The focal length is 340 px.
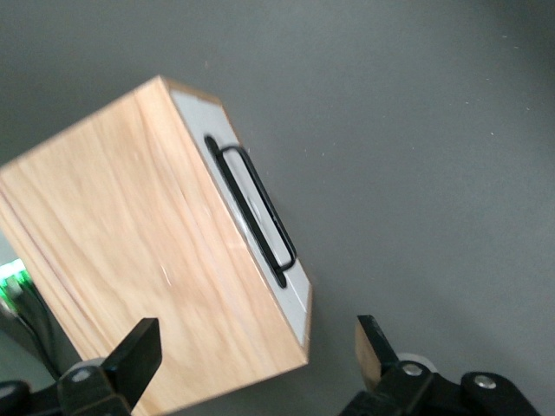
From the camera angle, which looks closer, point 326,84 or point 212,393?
point 212,393

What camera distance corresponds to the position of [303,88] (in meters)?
0.518

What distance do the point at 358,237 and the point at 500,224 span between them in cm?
22.2

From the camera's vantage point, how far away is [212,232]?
1.168ft

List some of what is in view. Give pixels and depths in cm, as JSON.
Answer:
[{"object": "box", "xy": [148, 251], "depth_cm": 36.9}, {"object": "handle", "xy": [268, 206], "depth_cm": 39.6}]

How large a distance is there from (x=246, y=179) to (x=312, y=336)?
1.083 ft

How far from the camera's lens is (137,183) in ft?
1.159

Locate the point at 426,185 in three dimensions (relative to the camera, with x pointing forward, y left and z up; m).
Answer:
(0.527, -0.230, 0.041)

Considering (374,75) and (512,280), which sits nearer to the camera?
(374,75)

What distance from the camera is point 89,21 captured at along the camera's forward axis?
53.3cm

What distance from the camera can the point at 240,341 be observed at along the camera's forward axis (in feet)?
1.255

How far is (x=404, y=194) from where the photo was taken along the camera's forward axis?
1.751ft

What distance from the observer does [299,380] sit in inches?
24.63

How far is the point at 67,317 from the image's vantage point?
40.2cm

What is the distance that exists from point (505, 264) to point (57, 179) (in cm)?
64.2

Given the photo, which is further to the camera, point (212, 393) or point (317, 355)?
point (317, 355)

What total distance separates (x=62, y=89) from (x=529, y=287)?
0.839 metres

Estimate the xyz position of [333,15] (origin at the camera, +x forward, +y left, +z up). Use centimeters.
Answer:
(49.1, -7.8, 29.0)
